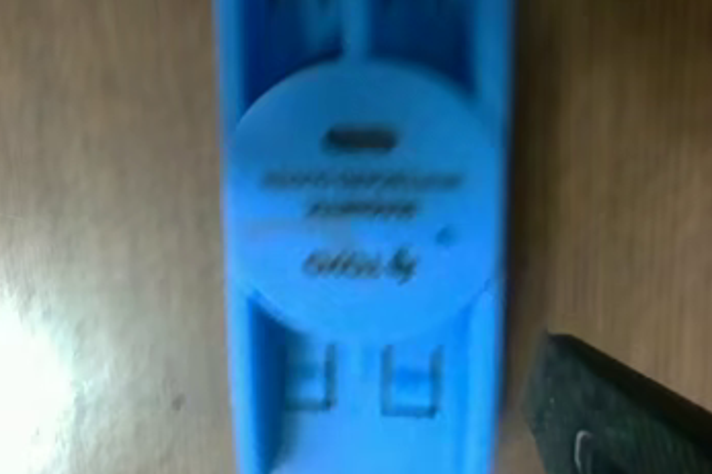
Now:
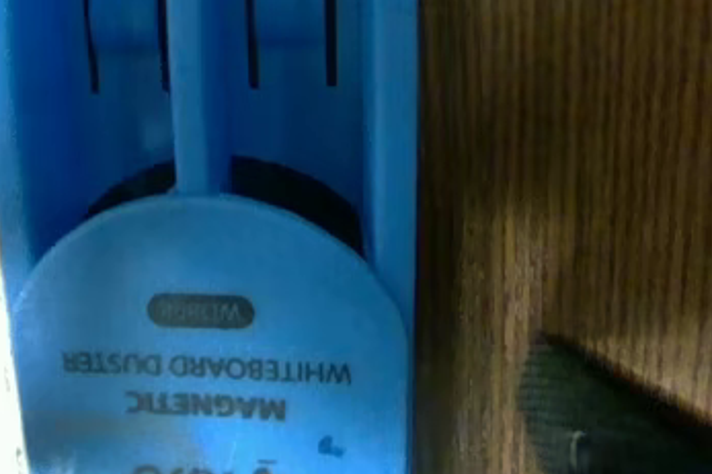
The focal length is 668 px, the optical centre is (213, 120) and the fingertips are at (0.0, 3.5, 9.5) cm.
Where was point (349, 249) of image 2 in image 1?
[462, 95]
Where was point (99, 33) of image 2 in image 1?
out of view
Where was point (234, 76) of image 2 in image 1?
out of view
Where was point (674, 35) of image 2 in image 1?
out of view
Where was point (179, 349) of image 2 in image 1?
[344, 168]
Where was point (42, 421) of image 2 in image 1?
[244, 223]
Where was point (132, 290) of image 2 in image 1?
[314, 125]
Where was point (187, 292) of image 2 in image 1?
[352, 124]
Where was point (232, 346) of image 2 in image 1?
[381, 164]
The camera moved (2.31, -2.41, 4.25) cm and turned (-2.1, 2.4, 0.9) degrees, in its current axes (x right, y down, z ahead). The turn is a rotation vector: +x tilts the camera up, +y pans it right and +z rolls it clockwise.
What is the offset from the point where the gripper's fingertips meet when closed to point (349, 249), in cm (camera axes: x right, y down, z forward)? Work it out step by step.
In image 1: (462, 95)
Lens distortion: small
Without the rotation = (462, 95) rotated by (2.1, -2.4, -0.9) degrees = (430, 67)
Shift in y = 67 - 249 = -182 px
Pixels from centre = 67 - 120 = -53 px
Depth = (focal length × move down - pixels from centre × move ahead) / shift = (668 × (-2.41) - (-53) × 4.25) / (-182) = (-1609.88 - (-225.25)) / (-182) = -1384.63 / (-182) = 7.6 cm
Right of the camera = (x - centre x) × depth / focal length = (349 - 213) × 7.6 / 668 = 1.5 cm
Down from the camera = (y - centre y) × depth / focal length = (249 - 120) × 7.6 / 668 = 1.5 cm
From the fingertips = (right, down, depth) - fingertips = (1.5, 1.5, 7.6) - (0.0, 3.5, 9.5) = (1.5, -2.0, -1.9) cm
Would the fingertips close on that exact spot? no
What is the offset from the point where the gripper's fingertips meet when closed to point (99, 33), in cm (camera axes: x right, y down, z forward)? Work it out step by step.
In image 1: out of view, so can't triangulate
Estimated depth ≈ 9.1 cm
Right of the camera = (x - centre x) × depth / focal length = (99 - 213) × 9.1 / 668 = -1.6 cm
Down from the camera = (y - centre y) × depth / focal length = (33 - 120) × 9.1 / 668 = -1.2 cm
From the fingertips = (right, down, depth) - fingertips = (-1.6, -1.2, 9.1) - (0.0, 3.5, 9.5) = (-1.6, -4.7, -0.4) cm
Would the fingertips close on that exact spot? no
